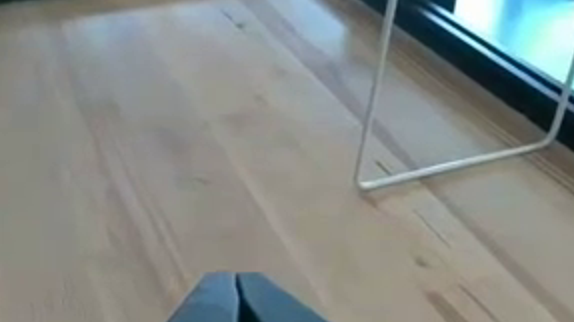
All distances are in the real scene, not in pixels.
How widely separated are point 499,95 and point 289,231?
192 millimetres

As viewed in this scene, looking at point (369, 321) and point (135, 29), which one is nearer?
point (369, 321)

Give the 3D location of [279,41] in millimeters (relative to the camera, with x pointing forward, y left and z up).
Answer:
(490, 8, 89)

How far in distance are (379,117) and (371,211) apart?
0.298 feet

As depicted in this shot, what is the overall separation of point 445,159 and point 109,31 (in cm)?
27.1

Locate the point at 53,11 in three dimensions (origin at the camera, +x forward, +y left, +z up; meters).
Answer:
(0.520, 0.195, 0.126)

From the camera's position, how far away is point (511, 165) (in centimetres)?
37.9

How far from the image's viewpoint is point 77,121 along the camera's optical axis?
0.387m

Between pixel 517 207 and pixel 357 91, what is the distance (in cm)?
13.3

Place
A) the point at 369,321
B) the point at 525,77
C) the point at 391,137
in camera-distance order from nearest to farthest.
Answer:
the point at 369,321, the point at 391,137, the point at 525,77

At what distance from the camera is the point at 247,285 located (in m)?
0.099

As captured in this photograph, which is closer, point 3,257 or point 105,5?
point 3,257

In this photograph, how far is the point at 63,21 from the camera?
0.503m

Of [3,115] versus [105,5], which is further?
[105,5]

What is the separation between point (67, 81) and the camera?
1.394 feet

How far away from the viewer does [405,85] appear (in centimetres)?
44.5

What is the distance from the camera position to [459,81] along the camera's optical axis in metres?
0.454

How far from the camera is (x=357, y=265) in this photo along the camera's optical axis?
0.997 feet

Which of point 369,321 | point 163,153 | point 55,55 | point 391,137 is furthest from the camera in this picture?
point 55,55

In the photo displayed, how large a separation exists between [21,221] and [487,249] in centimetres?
22.6

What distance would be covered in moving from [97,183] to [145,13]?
9.03 inches

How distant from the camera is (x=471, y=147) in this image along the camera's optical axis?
1.279 feet

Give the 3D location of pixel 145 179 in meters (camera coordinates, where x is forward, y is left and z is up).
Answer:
(0.345, 0.077, -0.010)
